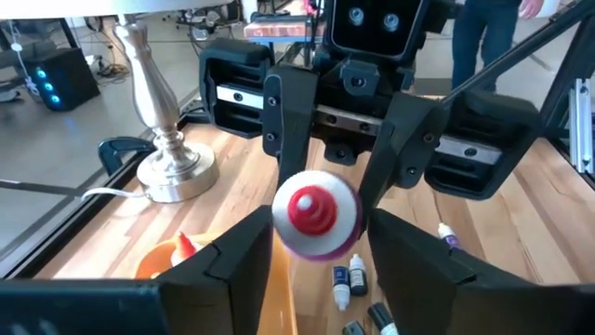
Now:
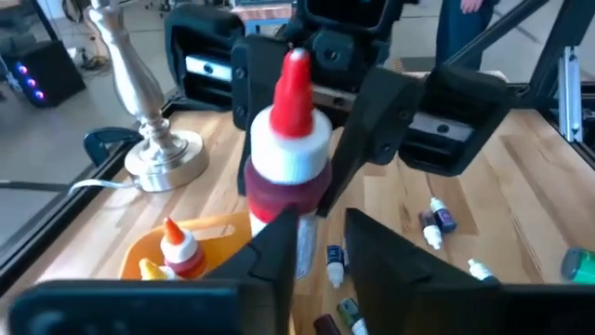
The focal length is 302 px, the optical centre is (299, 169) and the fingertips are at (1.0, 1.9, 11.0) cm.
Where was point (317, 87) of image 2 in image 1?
[344, 113]
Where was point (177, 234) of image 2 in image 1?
[188, 248]
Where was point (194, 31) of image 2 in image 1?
[227, 63]
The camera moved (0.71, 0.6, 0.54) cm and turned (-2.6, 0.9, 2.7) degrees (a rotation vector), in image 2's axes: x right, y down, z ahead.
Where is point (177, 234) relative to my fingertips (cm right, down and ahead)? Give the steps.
Same point in image 1: (188, 248)
Lens distortion: small, but there's too little parallax to triangulate reliably
Estimated depth ≈ 25.3 cm
Right of the camera = (x - centre x) · depth / focal length = (177 - 299) · 25.3 / 302 = -10.2 cm
Down from the camera = (y - centre y) · depth / focal length = (234 - 169) · 25.3 / 302 = 5.4 cm
From the fingertips = (right, down, depth) - fingertips = (-10.2, 5.4, 25.3) - (1.0, 1.9, 11.0) = (-11.2, 3.5, 14.3) cm
Between the fingers? no
